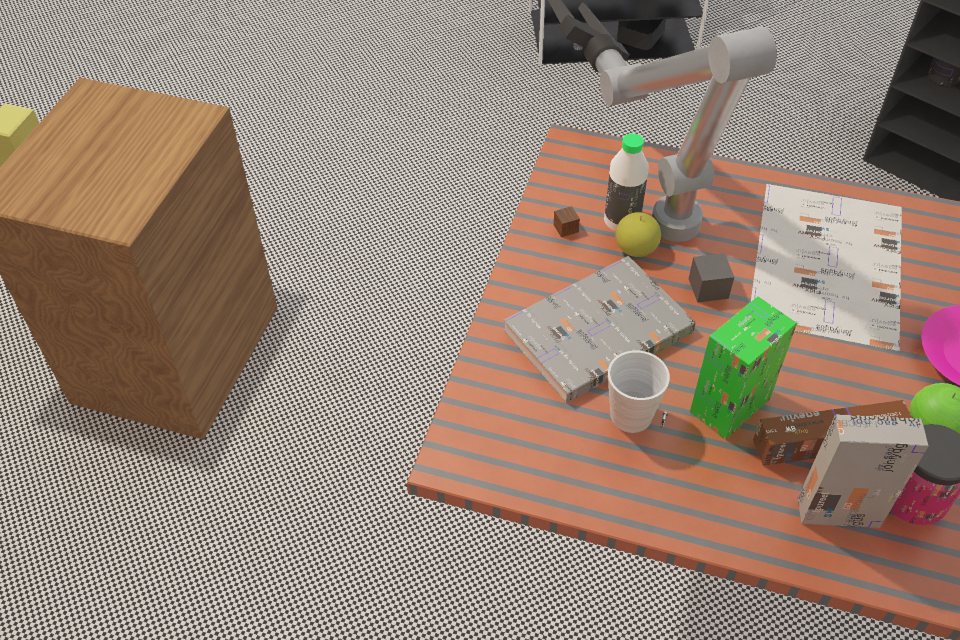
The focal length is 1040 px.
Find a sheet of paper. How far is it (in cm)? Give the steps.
Position in the image: (831, 265)
Endpoints: (757, 254), (900, 278)
Apparent span = √((900 - 757)² + (278 - 254)²) = 145 px
Actual span ≈ 21.0 cm
Depth = focal length × actual span / apparent span = 1040 × 21.0 / 145 = 150.6 cm
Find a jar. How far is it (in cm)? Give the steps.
Position in the image: (932, 479)
Endpoints: (916, 523), (953, 430)
Apparent span = √((953 - 916)² + (523 - 430)²) = 100 px
Actual span ≈ 12.3 cm
Depth = focal length × actual span / apparent span = 1040 × 12.3 / 100 = 127.9 cm
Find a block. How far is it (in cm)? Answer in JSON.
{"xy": [566, 221], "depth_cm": 158.6}
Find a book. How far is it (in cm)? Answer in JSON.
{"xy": [597, 326], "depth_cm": 146.2}
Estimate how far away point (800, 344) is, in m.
1.469
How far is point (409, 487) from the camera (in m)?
1.338
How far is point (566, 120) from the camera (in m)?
3.123
